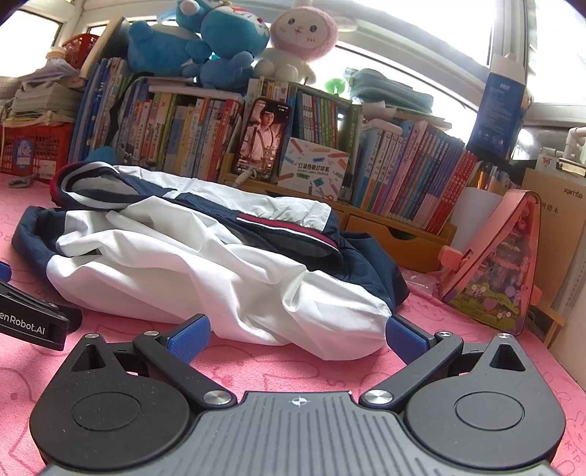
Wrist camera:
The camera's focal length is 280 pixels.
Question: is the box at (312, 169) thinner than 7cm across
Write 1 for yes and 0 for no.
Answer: 0

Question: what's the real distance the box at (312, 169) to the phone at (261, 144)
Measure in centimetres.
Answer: 11.2cm

